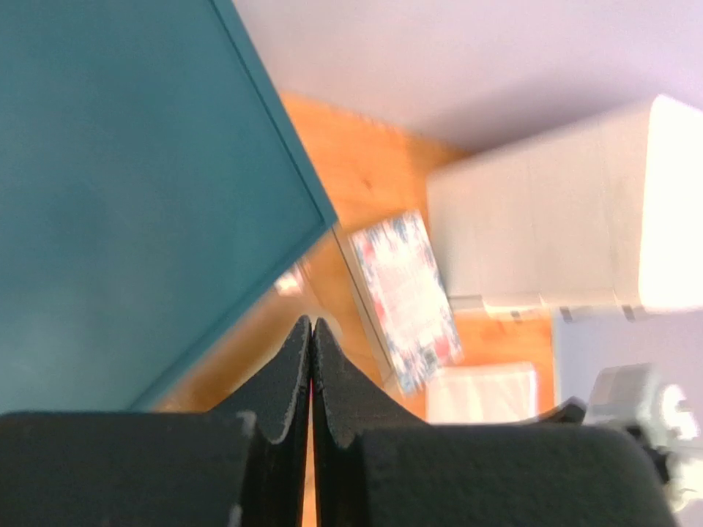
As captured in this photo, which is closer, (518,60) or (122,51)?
(122,51)

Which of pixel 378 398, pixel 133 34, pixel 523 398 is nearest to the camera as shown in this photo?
pixel 378 398

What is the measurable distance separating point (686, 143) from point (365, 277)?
14.01 inches

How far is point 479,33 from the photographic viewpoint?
45.0 cm

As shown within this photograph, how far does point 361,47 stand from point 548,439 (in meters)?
0.483

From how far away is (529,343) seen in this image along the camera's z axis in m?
0.768

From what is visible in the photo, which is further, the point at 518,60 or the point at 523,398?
the point at 523,398

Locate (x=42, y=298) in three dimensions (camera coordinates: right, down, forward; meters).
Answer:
(-0.172, 0.019, 0.250)

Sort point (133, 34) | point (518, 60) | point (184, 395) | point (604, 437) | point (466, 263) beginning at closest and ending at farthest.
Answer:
point (604, 437)
point (133, 34)
point (184, 395)
point (518, 60)
point (466, 263)

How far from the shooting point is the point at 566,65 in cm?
50.9

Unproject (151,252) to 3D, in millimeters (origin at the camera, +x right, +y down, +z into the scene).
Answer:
(-127, -7, 291)

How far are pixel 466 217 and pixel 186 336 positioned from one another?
16.19 inches

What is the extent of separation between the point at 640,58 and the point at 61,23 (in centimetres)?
52.2

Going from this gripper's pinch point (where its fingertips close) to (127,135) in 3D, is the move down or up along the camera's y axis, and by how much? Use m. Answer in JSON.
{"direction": "up", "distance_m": 0.103}

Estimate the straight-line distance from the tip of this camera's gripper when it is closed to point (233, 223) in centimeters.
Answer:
20.2

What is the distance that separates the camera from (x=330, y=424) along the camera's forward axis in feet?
0.248

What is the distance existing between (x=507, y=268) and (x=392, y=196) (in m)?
0.167

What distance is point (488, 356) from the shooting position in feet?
2.308

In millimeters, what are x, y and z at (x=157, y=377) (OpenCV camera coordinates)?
(-120, 70, 283)

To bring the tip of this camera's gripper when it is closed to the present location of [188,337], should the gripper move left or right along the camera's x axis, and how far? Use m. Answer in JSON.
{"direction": "left", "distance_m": 0.092}

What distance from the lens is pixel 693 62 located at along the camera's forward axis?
1.690ft

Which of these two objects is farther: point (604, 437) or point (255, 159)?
point (255, 159)

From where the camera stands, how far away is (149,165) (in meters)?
0.300

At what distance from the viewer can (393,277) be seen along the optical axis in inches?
22.94

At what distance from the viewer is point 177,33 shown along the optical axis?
1.064 ft

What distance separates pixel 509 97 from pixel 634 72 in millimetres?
124

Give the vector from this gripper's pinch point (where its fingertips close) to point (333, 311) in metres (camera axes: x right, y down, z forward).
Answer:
(-0.009, 0.036, 0.409)
